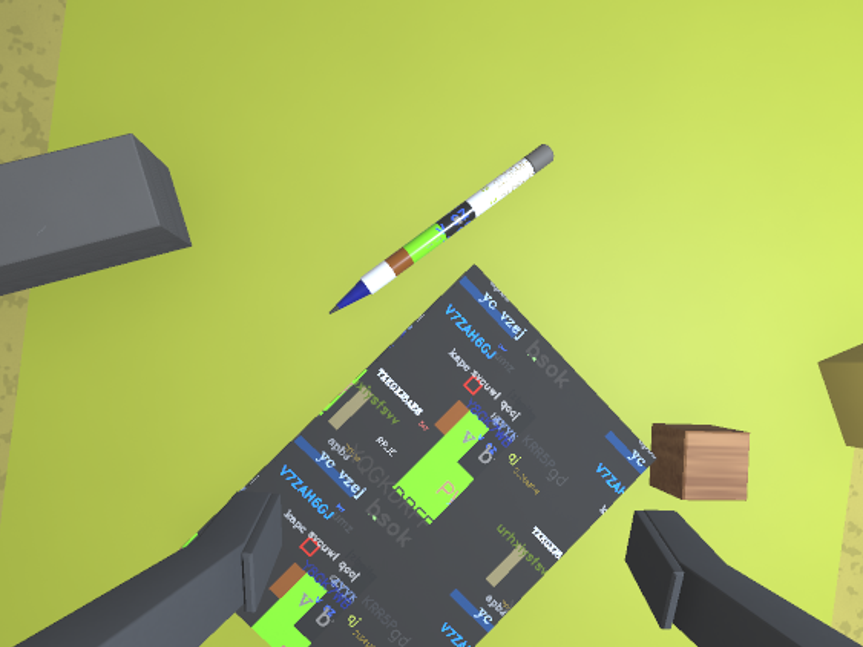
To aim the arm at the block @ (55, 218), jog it 0.142 metres left and 0.058 metres up.
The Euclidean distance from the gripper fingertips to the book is 0.134 metres.
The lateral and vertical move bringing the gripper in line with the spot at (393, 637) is 0.022 metres left and 0.123 metres down.
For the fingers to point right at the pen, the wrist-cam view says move up.
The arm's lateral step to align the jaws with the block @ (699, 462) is 0.113 metres right.
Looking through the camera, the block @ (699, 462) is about 0.245 metres away.
